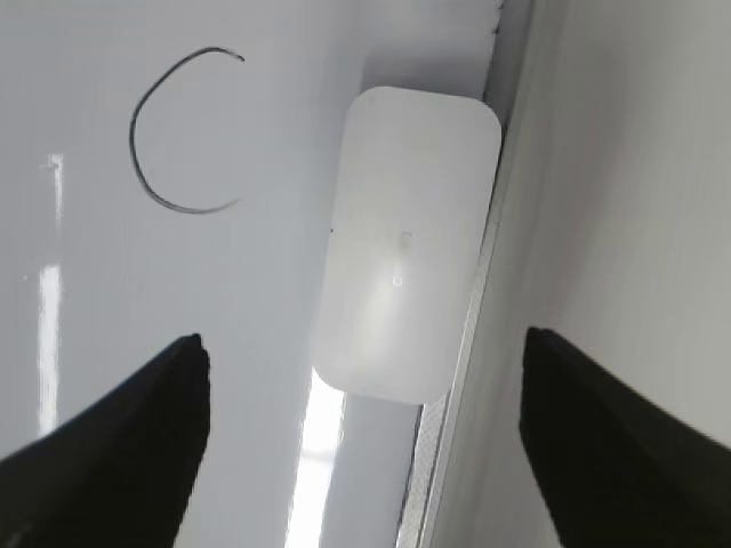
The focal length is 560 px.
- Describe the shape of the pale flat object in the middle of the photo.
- Rectangle with rounded corners
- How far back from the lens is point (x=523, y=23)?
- 0.230m.
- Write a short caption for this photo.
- Pale rounded block between dark gripper fingers
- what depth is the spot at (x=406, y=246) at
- 0.256m.
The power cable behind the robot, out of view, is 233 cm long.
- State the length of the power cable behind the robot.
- 233 cm
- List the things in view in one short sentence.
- A pale rounded rectangular object, a thin dark curved strand, a shiny pale surface with a strip along its edge, and two dark gripper fingers are in view.
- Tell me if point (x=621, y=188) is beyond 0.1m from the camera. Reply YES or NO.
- YES.
